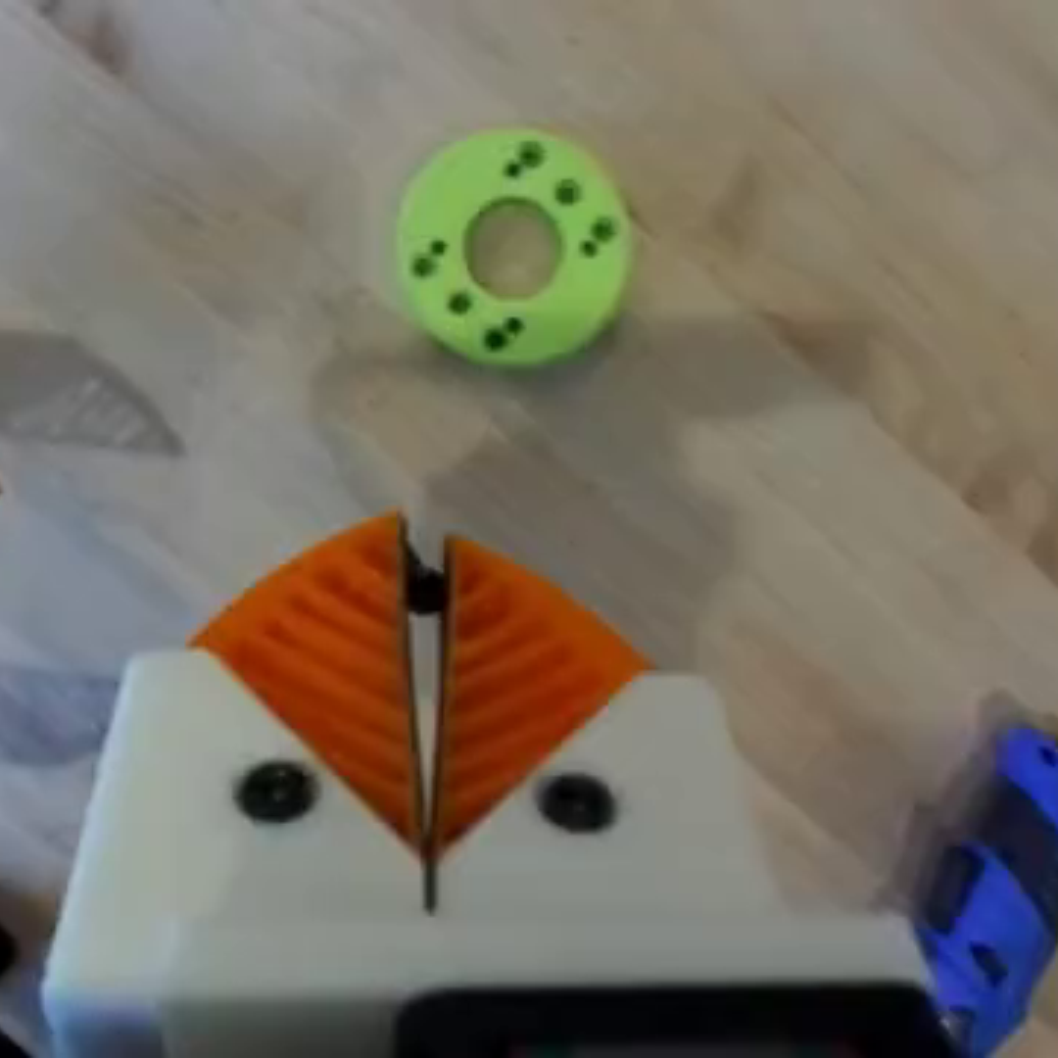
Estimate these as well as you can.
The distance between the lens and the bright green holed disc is 401 millimetres.
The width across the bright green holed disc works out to 88 millimetres.
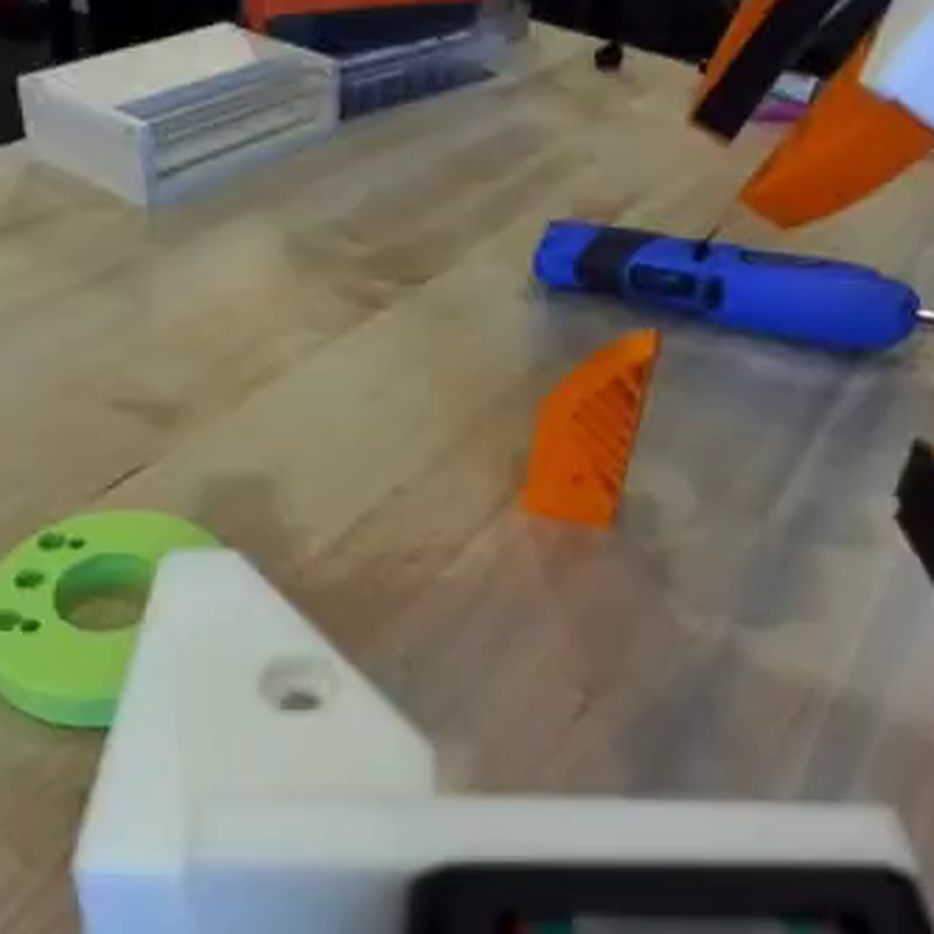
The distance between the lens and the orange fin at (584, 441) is 405 millimetres.
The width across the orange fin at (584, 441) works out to 37 millimetres.
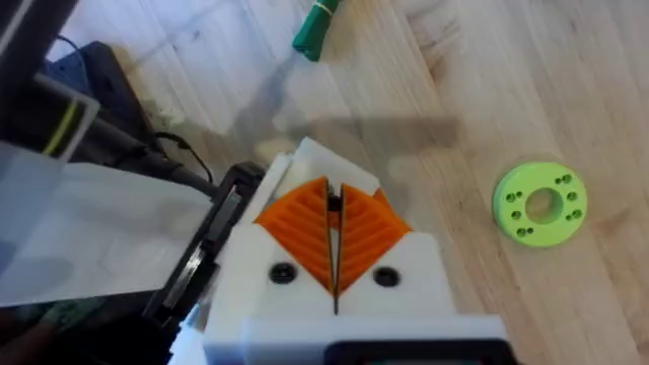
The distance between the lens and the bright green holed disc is 378 millimetres.
